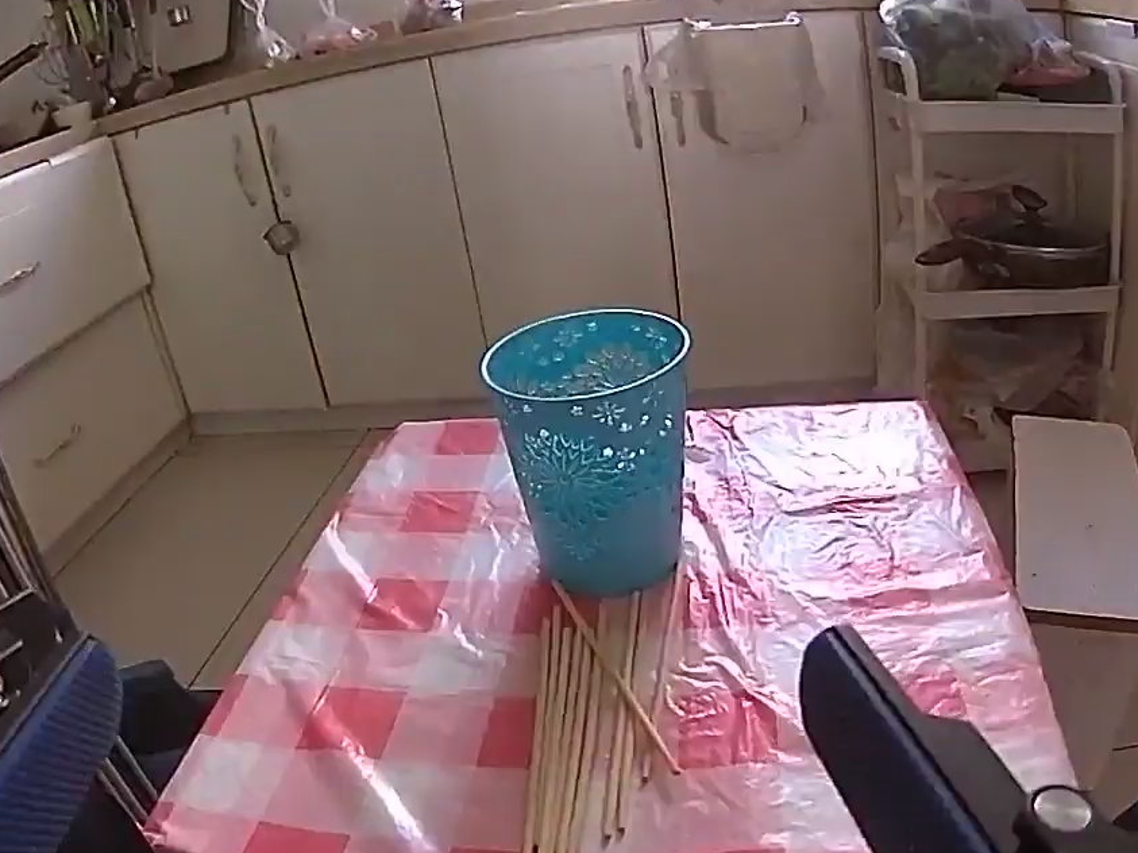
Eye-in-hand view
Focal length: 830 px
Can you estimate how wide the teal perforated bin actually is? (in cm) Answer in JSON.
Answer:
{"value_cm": 11.0}
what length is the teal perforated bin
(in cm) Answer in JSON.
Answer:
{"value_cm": 19.4}
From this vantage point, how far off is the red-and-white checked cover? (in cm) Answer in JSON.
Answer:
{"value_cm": 41.8}
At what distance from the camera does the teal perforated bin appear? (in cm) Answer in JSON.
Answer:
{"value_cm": 49.2}
